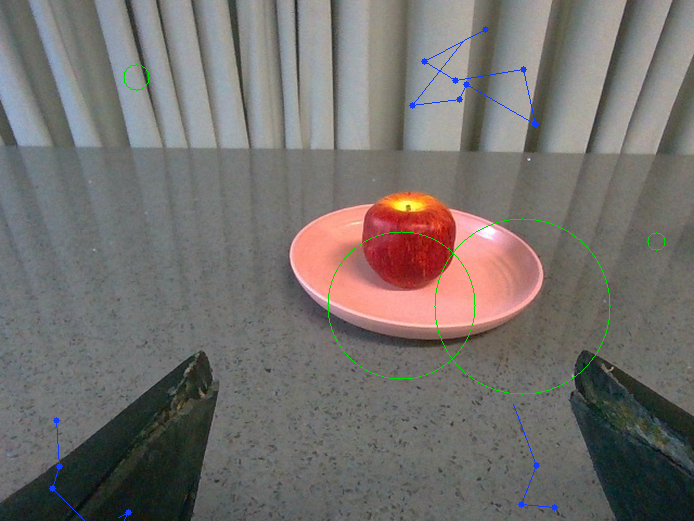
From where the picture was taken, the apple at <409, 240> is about twelve inches away.
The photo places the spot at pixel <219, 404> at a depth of nine inches.
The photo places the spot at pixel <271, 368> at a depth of ten inches.
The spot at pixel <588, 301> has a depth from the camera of thirteen inches.
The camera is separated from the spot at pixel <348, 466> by eight inches.
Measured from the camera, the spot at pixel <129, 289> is fourteen inches away.
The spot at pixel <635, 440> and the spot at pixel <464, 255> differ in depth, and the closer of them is the spot at pixel <635, 440>.
